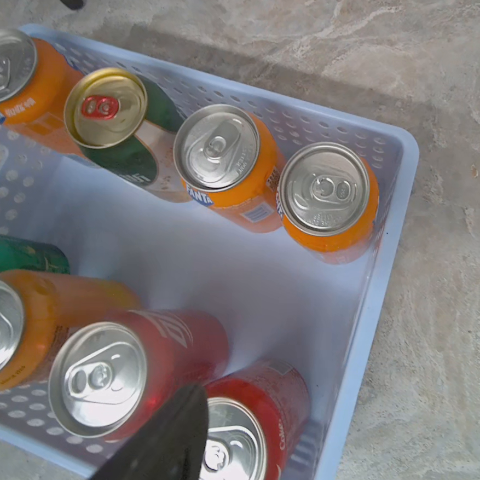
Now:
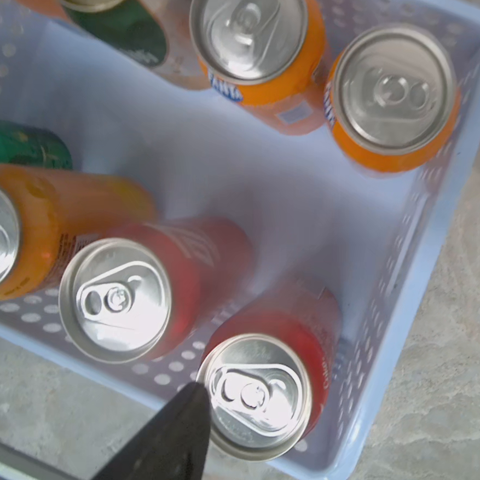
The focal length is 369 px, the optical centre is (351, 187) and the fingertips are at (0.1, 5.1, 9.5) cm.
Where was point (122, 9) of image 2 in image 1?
[124, 145]
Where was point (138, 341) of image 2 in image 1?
[114, 417]
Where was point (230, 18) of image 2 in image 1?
[204, 146]
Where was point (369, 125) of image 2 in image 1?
[308, 215]
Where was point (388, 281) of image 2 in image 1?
[345, 354]
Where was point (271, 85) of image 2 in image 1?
[234, 190]
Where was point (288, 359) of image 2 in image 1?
[247, 421]
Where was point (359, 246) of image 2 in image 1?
[323, 327]
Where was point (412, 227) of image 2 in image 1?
[361, 301]
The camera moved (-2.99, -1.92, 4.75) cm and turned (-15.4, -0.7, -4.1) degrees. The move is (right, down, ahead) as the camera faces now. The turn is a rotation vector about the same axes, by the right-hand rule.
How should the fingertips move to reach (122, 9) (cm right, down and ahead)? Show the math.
Same point in image 1: (124, 145)
Lens distortion: small, but non-square pixels can throw off triangulation
Estimated depth ≈ 17.7 cm
Right of the camera ≈ -11.0 cm
Down from the camera ≈ -8.0 cm
From the fingertips = (right, down, depth) − fingertips = (-11.0, -8.0, 17.7) − (0.1, 5.1, 9.5) = (-11.1, -13.1, 8.2) cm
Between the fingers? no
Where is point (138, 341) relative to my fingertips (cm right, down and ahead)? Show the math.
Same point in image 1: (114, 417)
Lens distortion: small, but non-square pixels can throw off triangulation
Estimated depth ≈ 17.3 cm
Right of the camera ≈ -10.0 cm
Down from the camera ≈ 6.7 cm
From the fingertips = (right, down, depth) − fingertips = (-10.0, 6.7, 17.3) − (0.1, 5.1, 9.5) = (-10.1, 1.6, 7.8) cm
Between the fingers? no
